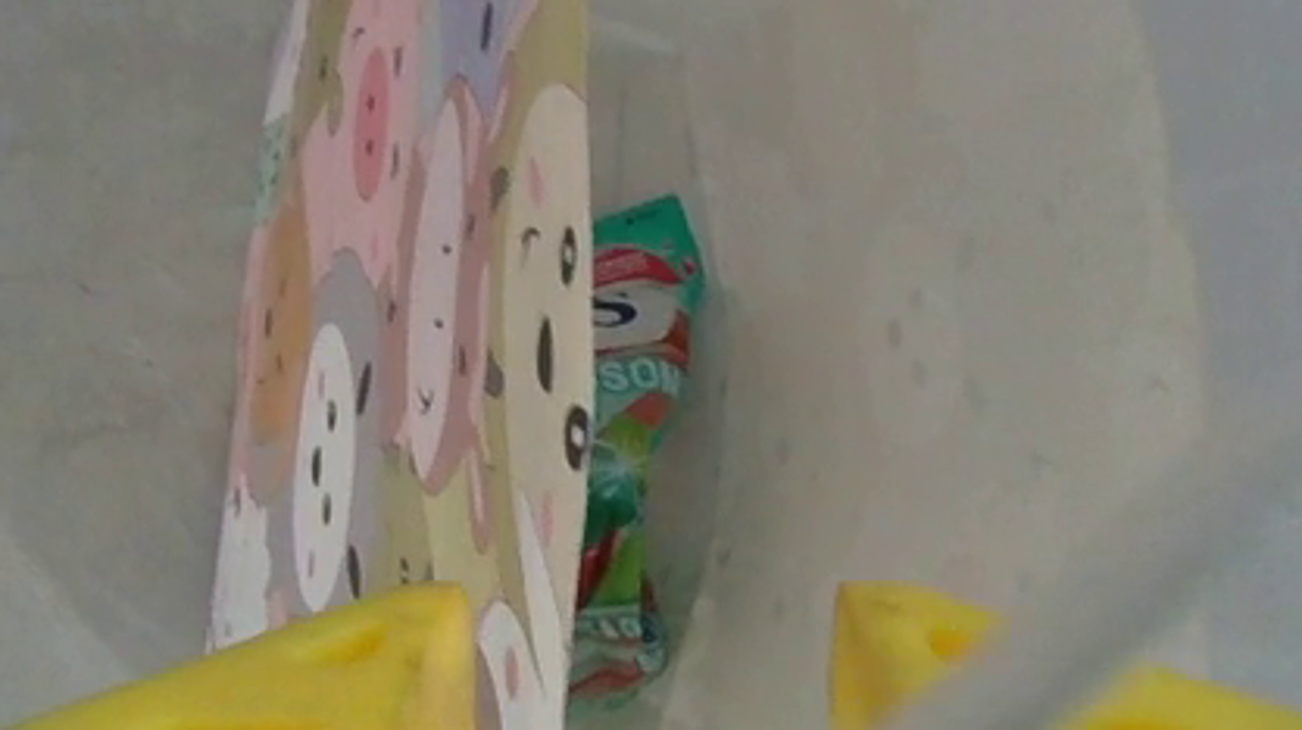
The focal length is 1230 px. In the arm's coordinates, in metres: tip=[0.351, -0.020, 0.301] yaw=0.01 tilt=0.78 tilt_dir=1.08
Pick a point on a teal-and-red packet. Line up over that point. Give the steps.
Teal-and-red packet: at (641, 403)
Spot straight below the gripper: (215, 507)
Error right in the image ≈ 0.097 m
Error up in the image ≈ 0.027 m
Image right, in the arm's axes = (cos(yaw), sin(yaw)) = (cos(0.01), sin(0.01)) = (1.000, 0.010)
Image up, in the arm's axes = (-sin(yaw), cos(yaw)) = (-0.010, 1.000)
Move = error right · image right + error up · image up = 0.097 · (1.000, 0.010) + 0.027 · (-0.010, 1.000) = (0.097, 0.028) m
New position = tip + move = (0.351, -0.020) + (0.097, 0.028) = (0.448, 0.008) m
Distance to move = √(0.097² + 0.028²) = 0.101 m
Lined up before moving (within 0.02 m)? 0.101 ≥ 0.02, so no
